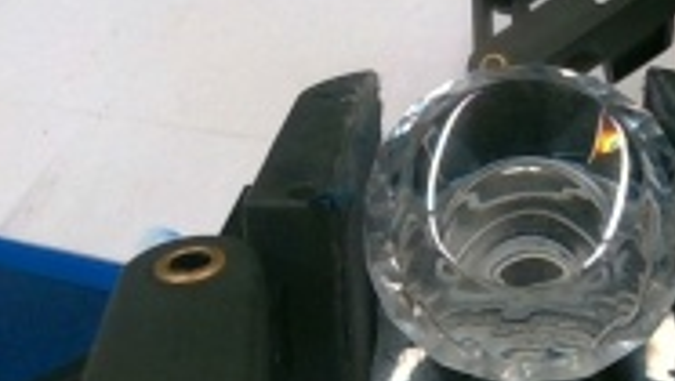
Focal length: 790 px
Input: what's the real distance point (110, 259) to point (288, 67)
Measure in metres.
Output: Roughly 0.098 m.
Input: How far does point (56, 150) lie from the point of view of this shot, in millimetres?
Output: Roughly 295 mm.
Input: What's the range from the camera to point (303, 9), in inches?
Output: Roughly 12.9 in.
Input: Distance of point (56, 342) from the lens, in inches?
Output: Roughly 9.0 in.
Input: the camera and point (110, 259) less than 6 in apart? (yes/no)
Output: No.
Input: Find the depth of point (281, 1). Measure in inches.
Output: Roughly 13.1 in.
